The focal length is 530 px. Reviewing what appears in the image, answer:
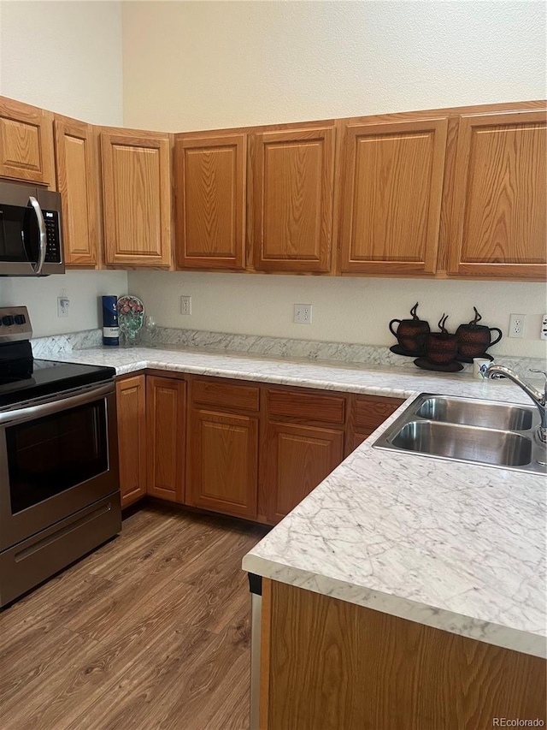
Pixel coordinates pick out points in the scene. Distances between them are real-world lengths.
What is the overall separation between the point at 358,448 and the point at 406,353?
4.59 ft

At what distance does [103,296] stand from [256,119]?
1.41 m

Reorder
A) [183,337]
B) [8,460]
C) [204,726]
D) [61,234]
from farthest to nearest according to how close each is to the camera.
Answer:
[183,337]
[61,234]
[8,460]
[204,726]

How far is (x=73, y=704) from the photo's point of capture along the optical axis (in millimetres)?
1701

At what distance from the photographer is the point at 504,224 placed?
2.30m

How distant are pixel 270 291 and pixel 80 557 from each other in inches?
69.2

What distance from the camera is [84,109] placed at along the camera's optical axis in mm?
3143

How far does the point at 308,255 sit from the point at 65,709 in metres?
2.11

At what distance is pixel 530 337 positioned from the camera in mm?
2631

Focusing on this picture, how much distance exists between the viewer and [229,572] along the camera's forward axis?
8.07 ft

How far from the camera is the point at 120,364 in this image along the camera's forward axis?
9.09 feet

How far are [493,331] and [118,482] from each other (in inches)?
81.1

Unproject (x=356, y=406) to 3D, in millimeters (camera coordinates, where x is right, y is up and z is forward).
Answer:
(385, -189, 2443)

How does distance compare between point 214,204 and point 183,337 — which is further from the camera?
point 183,337

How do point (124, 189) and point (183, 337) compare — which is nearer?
point (124, 189)

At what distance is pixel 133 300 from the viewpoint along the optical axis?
345 cm

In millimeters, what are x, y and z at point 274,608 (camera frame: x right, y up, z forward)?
(2, -450, 977)

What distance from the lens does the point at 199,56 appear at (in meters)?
3.15

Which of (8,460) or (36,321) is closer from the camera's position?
(8,460)

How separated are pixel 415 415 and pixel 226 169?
1.67 meters

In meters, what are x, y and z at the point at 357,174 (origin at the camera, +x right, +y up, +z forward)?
(0.40, 0.91, 2.52)

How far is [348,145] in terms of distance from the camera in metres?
2.52

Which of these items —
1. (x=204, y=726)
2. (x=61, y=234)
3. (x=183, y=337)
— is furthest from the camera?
(x=183, y=337)
